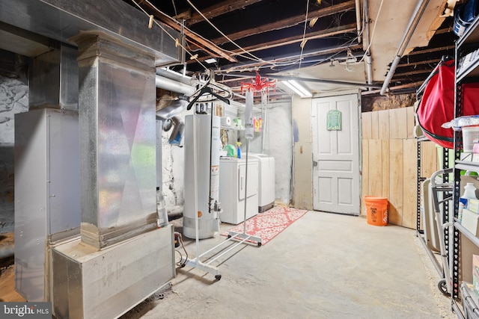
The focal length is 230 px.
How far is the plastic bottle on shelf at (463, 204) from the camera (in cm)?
157.6
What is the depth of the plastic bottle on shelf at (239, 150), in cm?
450.4
